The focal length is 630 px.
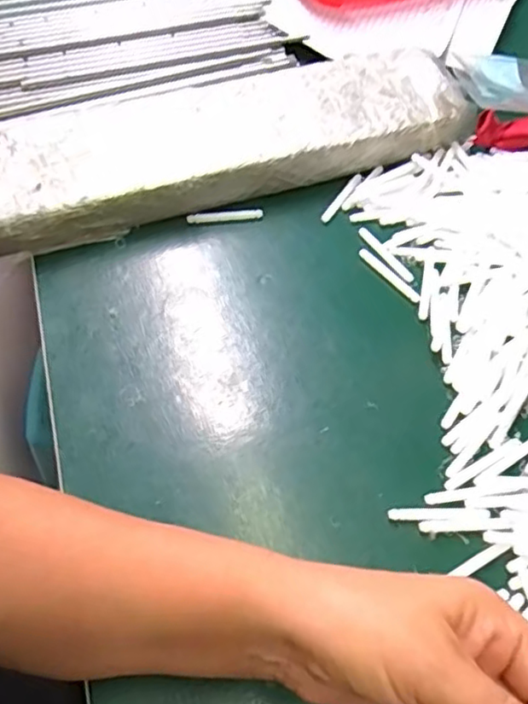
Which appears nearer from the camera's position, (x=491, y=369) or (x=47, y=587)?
(x=47, y=587)

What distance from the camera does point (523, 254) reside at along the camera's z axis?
46.6cm

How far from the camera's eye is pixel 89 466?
380 millimetres

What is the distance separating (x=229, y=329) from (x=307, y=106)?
8.30 inches

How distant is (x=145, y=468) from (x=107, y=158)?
0.798ft

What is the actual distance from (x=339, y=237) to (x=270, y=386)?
146 millimetres

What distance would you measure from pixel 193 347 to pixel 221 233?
0.111 metres

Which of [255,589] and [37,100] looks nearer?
[255,589]

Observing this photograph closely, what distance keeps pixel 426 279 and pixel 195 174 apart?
18.9 centimetres

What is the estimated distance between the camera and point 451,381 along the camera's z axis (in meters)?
0.420

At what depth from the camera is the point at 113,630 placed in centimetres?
27.9

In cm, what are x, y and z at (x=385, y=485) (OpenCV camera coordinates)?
(7.4, 8.1, 37.8)

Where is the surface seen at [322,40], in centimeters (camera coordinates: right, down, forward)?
(5.7, -30.8, 63.0)

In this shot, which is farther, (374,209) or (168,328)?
(374,209)

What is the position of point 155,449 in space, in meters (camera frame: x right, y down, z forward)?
(-0.068, 0.061, 0.387)

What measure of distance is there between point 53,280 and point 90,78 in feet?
0.612

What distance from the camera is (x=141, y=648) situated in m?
0.280

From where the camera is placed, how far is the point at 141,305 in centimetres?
44.6

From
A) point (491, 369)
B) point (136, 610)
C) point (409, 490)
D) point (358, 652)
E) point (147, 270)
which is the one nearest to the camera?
point (358, 652)

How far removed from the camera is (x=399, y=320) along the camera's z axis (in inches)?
17.66

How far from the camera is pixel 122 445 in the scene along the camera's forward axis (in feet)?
1.269

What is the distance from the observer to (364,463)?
0.388 metres

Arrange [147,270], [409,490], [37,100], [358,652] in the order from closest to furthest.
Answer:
[358,652] < [409,490] < [147,270] < [37,100]
